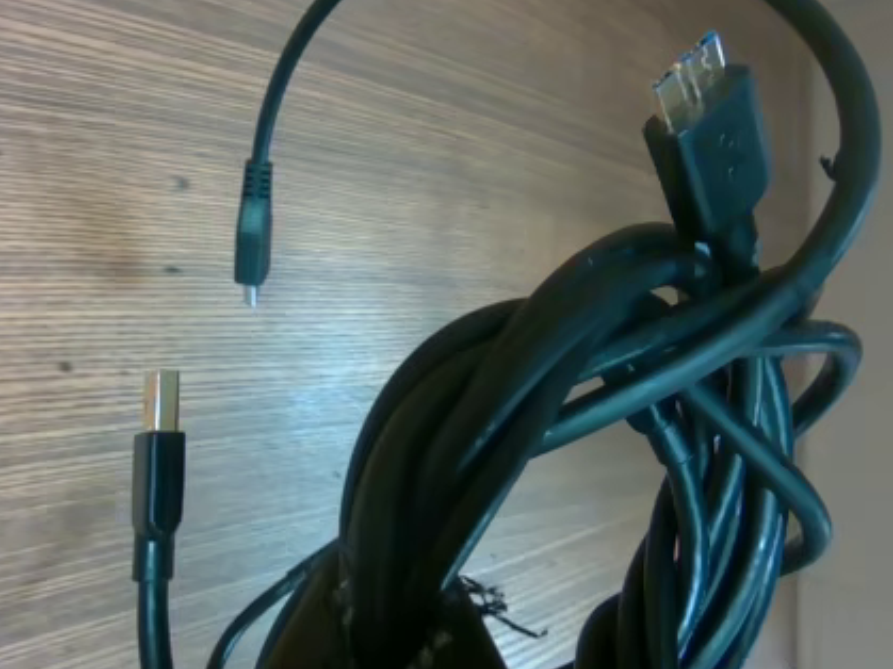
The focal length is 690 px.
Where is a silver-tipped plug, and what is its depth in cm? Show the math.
Location: (693, 73)
Edge pixels: (662, 115), (723, 54)
Span in the image = sqrt((723 - 662)^2 + (115 - 54)^2) = 86 px
Actual span: about 1.1 cm
Depth = focal length * actual span / span in the image = 690 * 1.1 / 86 = 8.8 cm
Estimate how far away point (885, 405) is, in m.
0.71
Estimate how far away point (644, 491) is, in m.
0.54
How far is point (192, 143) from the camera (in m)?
0.28
